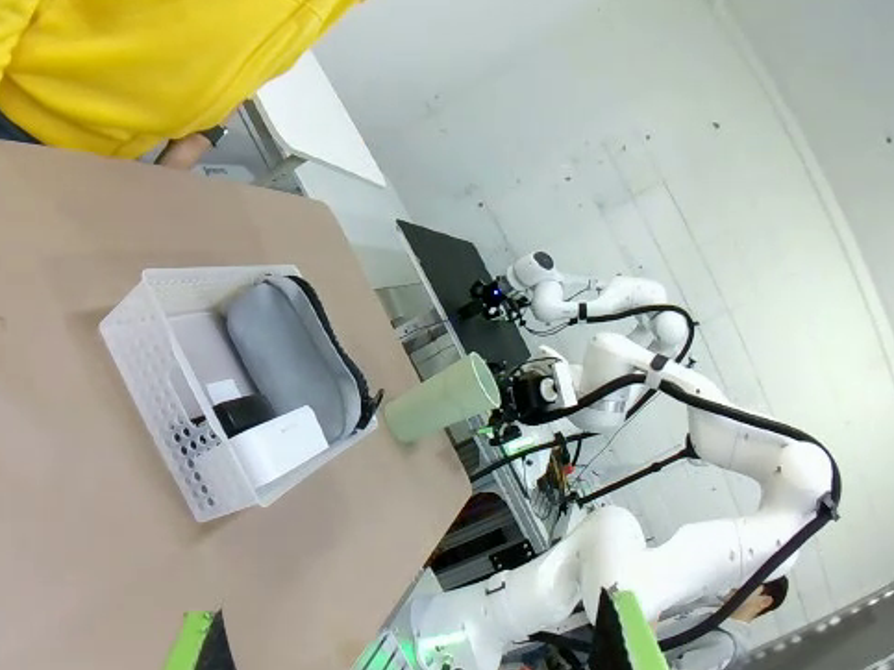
Keeping the cup visible while masking the grey pouch, from which side of the image should a card slide in: right or left?
left
Suppose the cup gets towed away from the grey pouch. Which side of the cup is at the back, right or left?
left
